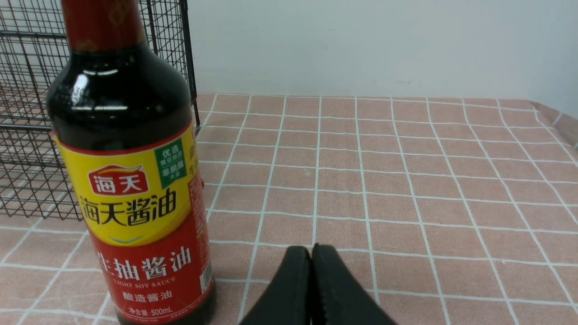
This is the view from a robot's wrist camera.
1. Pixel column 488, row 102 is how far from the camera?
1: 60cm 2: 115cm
1
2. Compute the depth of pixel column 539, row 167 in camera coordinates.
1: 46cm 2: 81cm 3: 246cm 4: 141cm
1
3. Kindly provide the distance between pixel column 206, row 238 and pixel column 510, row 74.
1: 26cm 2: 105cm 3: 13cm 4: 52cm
4
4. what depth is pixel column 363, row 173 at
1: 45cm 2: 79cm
1
